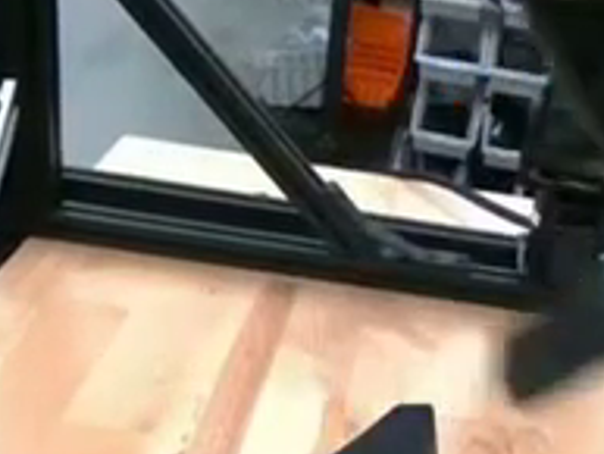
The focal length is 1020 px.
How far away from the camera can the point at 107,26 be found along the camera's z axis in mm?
3505

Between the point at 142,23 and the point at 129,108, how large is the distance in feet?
7.546

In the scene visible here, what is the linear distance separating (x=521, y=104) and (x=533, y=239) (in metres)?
1.708

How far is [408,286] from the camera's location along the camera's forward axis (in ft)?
2.212

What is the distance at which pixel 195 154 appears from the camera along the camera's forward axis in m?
0.827

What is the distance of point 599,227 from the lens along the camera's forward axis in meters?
0.647

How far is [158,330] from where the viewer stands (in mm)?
619

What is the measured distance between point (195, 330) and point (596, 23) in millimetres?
395

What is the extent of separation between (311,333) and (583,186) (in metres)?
0.198

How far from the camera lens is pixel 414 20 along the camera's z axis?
8.109 ft

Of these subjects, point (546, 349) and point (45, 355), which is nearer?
point (546, 349)

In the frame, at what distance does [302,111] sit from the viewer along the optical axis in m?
2.820

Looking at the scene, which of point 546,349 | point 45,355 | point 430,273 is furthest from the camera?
point 430,273

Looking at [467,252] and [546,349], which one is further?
[467,252]

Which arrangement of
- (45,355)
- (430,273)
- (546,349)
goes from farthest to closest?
(430,273)
(45,355)
(546,349)

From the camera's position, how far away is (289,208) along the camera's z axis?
0.732m

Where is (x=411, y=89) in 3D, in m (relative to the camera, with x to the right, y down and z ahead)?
(0.287, -0.349, 2.589)

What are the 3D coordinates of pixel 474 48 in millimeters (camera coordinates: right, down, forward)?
(403, -411, 2326)

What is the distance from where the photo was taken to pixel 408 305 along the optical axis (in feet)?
2.182

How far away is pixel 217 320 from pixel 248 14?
308.3 cm

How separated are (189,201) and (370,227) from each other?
13.3 cm

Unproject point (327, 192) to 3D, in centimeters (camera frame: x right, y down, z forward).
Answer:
(1.9, -2.2, 67.0)
